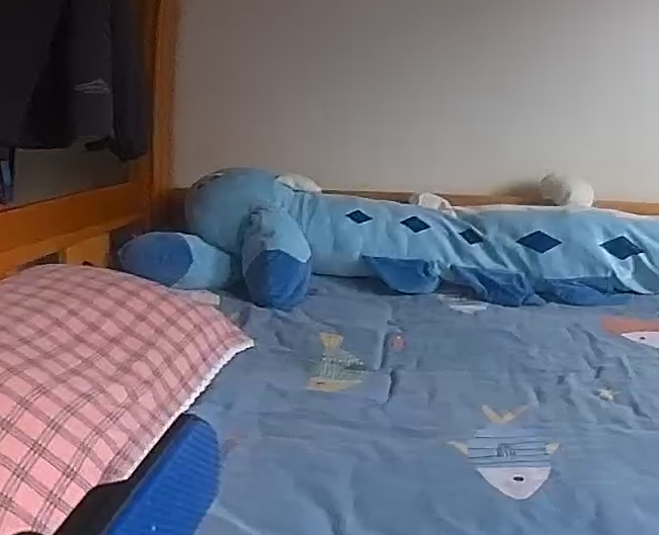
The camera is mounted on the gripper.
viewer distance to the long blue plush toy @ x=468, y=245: 4.1 ft
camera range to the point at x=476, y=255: 4.0 ft
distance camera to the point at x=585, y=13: 4.2 ft
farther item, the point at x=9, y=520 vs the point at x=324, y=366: the point at x=324, y=366
